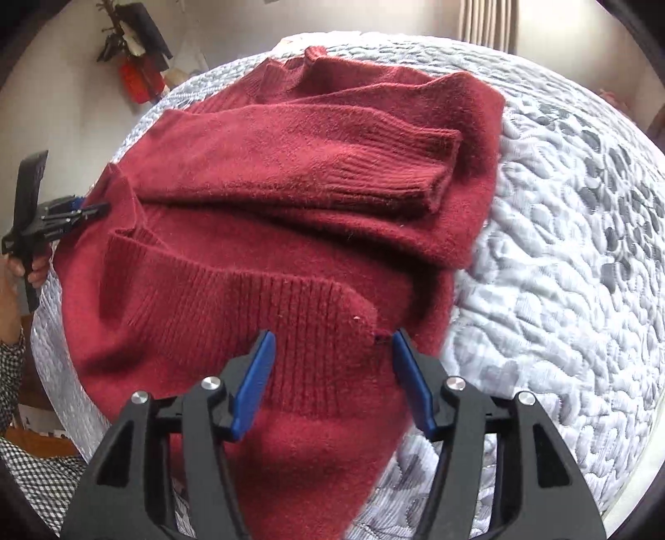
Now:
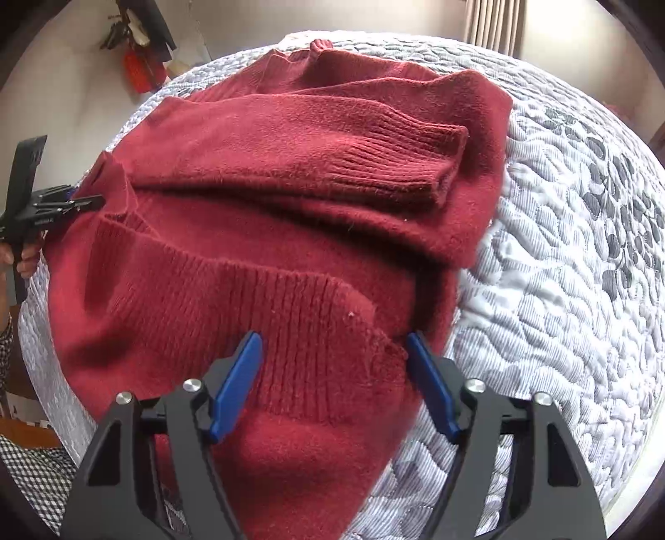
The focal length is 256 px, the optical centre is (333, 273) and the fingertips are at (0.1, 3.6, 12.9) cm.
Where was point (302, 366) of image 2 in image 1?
[310, 367]
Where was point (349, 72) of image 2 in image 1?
[344, 79]
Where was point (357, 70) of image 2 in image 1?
[351, 77]
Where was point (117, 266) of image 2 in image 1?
[130, 280]
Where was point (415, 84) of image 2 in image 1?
[408, 89]
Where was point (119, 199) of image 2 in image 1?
[127, 213]
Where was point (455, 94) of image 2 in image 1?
[447, 98]
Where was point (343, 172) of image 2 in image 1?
[342, 182]
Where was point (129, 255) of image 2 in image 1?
[141, 269]
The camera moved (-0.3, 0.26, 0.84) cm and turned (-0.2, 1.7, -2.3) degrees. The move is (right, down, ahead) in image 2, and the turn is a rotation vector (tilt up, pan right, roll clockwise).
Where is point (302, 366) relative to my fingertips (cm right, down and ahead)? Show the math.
In image 1: (310, 367)
Lens distortion: small
With the camera's turn undone = (310, 367) rotated by (0.2, -1.7, 2.3) degrees = (299, 365)
Shift in x = 299 - 302 = -3 px, too small to triangulate
Depth by eye ≈ 10.8 cm
Right of the camera ≈ -1.4 cm
Down from the camera ≈ 4.1 cm
Offset = (right, down, depth) - fingertips = (-1.4, 4.1, 10.8) - (0.1, 3.6, 12.9) = (-1.5, 0.5, -2.1) cm
Between the fingers? yes
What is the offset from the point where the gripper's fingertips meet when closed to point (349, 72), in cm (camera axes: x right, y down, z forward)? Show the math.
In image 1: (344, 79)
Lens distortion: too large to triangulate
Depth by eye ≈ 19.0 cm
Right of the camera ≈ 1.5 cm
Down from the camera ≈ -19.4 cm
Offset = (right, down, depth) - fingertips = (1.5, -19.4, 19.0) - (0.1, 3.6, 12.9) = (1.4, -23.0, 6.1) cm
Between the fingers? no
